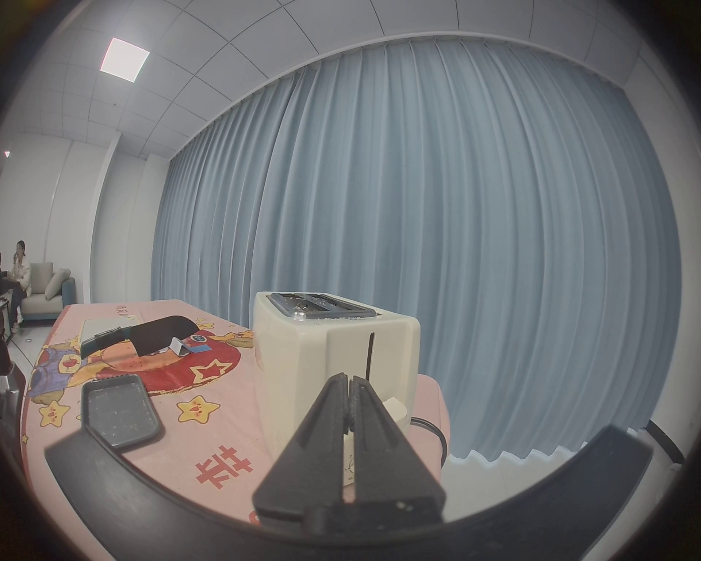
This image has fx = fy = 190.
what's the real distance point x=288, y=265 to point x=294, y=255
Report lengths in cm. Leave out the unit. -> 7.0
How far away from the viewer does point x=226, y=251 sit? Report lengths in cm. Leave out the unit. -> 136.2
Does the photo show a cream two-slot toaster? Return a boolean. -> True
